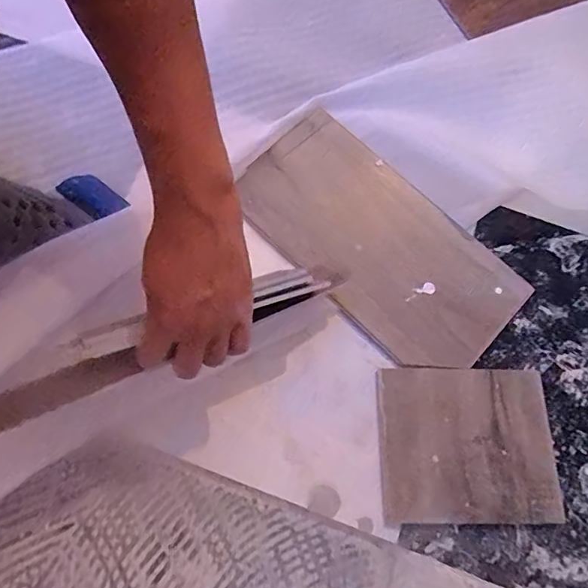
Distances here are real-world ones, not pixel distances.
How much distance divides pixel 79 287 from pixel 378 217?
32.7cm

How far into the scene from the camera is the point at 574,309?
20.46 inches

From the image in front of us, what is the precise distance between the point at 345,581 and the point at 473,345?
0.263 meters

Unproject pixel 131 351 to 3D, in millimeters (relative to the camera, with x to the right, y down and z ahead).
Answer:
(-128, 45, 371)

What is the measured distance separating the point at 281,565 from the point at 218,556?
0.060m

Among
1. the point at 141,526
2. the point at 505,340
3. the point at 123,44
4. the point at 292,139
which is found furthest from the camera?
the point at 292,139

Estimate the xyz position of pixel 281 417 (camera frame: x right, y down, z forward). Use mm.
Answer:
(-12, 126, 481)

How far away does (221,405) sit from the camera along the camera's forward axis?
479 mm

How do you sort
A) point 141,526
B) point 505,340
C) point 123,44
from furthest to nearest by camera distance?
point 505,340 → point 141,526 → point 123,44

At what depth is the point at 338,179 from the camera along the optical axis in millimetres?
556

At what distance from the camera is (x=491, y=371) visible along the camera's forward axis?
1.598ft

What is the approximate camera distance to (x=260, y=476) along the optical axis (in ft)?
1.506

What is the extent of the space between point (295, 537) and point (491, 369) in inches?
10.15

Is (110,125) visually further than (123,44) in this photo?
Yes

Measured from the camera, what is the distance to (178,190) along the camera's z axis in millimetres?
322

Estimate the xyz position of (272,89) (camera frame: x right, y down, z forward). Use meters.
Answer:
(-0.027, -0.260, 0.586)

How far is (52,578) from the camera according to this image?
1.417ft

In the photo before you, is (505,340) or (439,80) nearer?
(505,340)

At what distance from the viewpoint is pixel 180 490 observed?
0.461 metres

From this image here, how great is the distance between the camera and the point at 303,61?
61.2 cm

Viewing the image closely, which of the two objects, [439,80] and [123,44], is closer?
[123,44]

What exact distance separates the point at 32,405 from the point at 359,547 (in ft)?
1.038

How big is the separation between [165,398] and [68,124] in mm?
367
